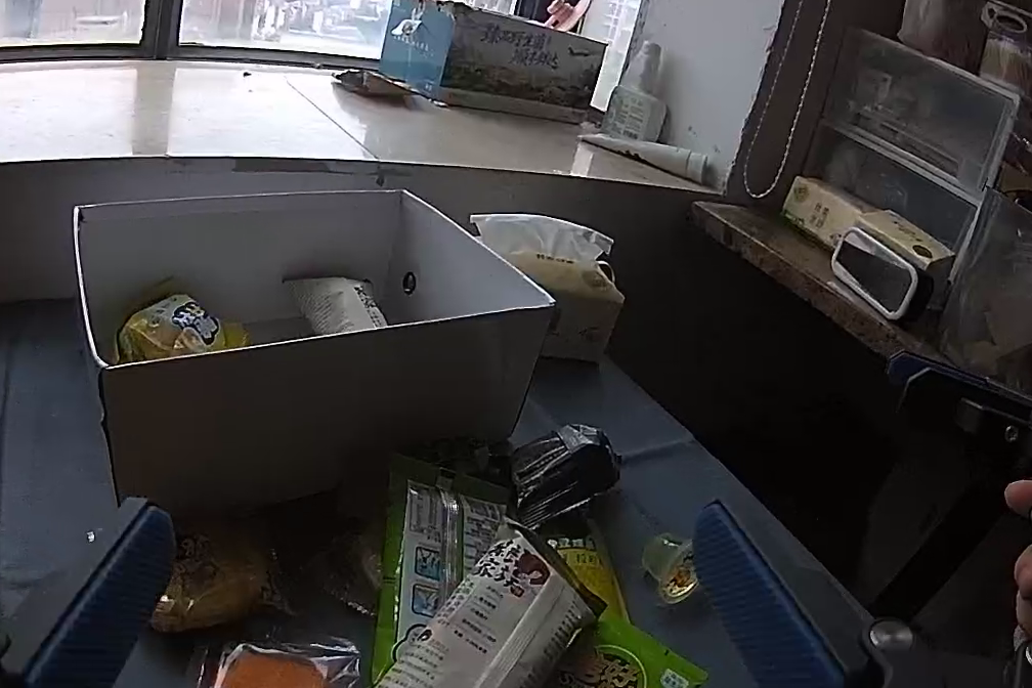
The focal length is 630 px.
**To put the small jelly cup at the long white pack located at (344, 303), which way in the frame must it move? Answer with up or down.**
up

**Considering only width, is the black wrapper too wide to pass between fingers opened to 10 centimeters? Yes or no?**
no

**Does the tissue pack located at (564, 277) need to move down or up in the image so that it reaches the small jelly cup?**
down

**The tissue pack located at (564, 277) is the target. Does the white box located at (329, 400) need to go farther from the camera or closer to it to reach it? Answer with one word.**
farther

